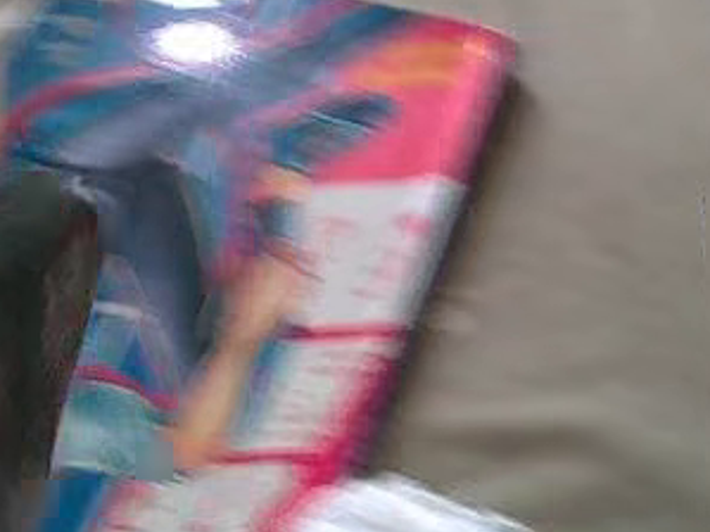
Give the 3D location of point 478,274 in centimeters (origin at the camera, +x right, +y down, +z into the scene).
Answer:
(3.4, 0.2, 26.2)

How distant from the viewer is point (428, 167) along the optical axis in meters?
0.264

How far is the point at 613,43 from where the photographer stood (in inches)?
11.37

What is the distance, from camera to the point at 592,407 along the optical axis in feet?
0.800

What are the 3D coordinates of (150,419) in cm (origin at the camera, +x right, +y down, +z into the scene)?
(-5.1, 3.8, 24.7)

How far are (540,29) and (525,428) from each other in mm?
126

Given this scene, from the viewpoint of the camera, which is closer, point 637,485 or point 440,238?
point 637,485

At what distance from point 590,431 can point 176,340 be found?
0.108 m

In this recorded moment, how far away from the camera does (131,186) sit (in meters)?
0.275

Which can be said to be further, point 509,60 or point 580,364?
point 509,60

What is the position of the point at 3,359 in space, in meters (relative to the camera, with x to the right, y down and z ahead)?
(-0.026, 0.007, 0.075)

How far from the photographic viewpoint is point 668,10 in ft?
0.957

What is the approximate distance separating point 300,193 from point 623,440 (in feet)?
0.351

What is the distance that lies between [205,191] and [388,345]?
2.72 inches

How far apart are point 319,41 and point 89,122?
0.239 ft

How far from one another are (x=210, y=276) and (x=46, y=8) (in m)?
0.115

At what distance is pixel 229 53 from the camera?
0.291 meters

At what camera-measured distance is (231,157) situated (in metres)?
0.275

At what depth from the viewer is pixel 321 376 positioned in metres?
0.245

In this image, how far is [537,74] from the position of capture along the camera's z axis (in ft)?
0.940
